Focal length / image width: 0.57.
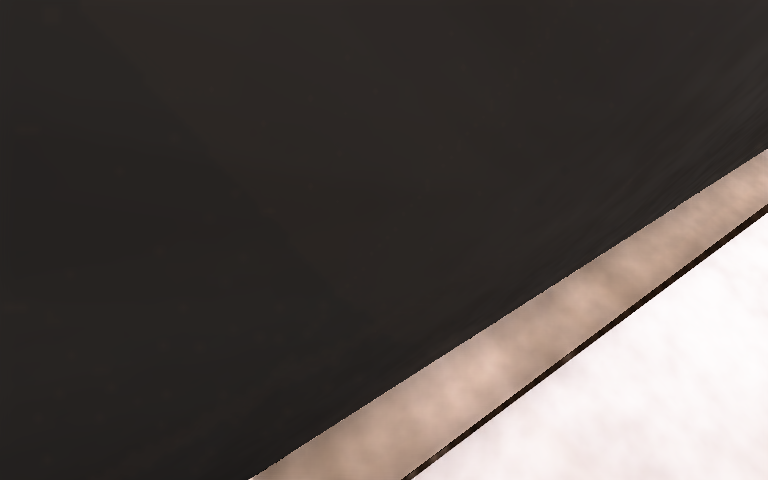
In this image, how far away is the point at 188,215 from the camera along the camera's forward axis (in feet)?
0.38

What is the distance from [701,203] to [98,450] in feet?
2.92

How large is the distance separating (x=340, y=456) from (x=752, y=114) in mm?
571

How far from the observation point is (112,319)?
130 mm

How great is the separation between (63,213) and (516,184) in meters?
0.20

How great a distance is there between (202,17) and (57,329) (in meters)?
0.09

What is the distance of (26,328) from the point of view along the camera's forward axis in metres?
0.11

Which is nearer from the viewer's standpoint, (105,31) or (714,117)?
(105,31)

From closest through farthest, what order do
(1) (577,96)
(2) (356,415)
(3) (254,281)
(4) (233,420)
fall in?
(3) (254,281)
(1) (577,96)
(4) (233,420)
(2) (356,415)

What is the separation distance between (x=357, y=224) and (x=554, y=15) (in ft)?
0.31

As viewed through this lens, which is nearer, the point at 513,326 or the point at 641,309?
the point at 513,326

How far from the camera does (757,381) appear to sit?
58.0 centimetres

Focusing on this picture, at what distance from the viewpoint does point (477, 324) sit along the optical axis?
19.86 inches

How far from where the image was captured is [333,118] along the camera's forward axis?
0.12 metres

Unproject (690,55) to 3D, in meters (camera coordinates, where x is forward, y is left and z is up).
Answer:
(0.238, -0.163, 0.098)

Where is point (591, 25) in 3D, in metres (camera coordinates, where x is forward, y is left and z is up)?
(0.158, -0.073, 0.076)

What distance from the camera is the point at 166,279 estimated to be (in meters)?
0.13

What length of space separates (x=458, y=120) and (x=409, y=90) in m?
0.03

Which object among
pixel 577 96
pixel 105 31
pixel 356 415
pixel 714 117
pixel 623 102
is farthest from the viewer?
pixel 356 415

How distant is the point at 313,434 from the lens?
443mm

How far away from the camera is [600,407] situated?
52.6cm

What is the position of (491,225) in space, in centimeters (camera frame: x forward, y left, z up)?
(26.4, -6.3, 0.9)

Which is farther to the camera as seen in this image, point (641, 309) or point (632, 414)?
point (641, 309)
